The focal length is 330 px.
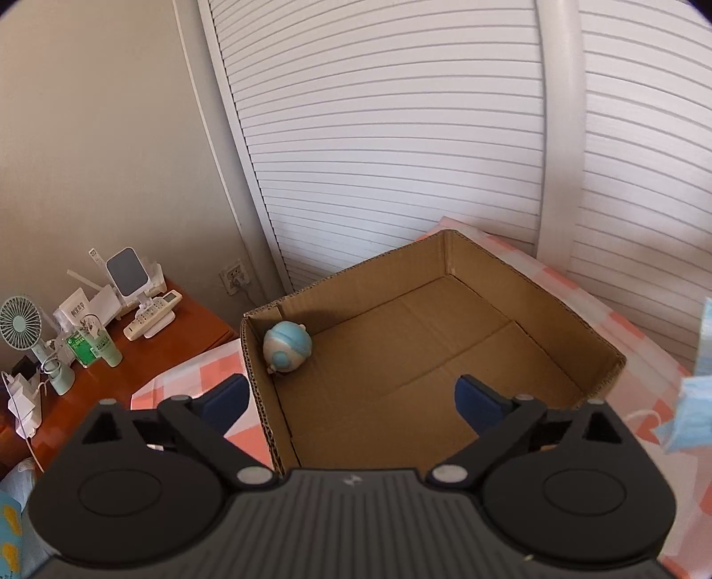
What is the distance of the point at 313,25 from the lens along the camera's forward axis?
43.5 cm

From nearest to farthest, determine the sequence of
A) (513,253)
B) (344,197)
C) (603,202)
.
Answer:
(603,202) → (513,253) → (344,197)

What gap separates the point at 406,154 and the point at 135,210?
64.9 cm

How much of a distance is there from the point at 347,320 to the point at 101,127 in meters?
0.727

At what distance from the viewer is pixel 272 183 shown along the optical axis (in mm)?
804

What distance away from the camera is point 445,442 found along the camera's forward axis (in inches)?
9.41

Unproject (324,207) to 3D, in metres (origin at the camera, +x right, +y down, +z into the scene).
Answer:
(-0.064, -0.209, 0.735)

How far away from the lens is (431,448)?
0.779 ft

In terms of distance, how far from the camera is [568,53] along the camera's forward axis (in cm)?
22.9

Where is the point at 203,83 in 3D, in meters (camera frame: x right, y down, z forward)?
(-0.384, -0.558, 0.658)

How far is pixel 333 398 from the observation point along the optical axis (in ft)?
0.968

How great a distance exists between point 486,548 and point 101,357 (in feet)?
2.295

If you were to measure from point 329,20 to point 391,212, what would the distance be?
1.257 ft

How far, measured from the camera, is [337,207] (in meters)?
0.705

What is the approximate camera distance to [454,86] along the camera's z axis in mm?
382

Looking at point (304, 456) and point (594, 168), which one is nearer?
point (304, 456)

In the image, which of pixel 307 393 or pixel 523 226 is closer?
pixel 307 393
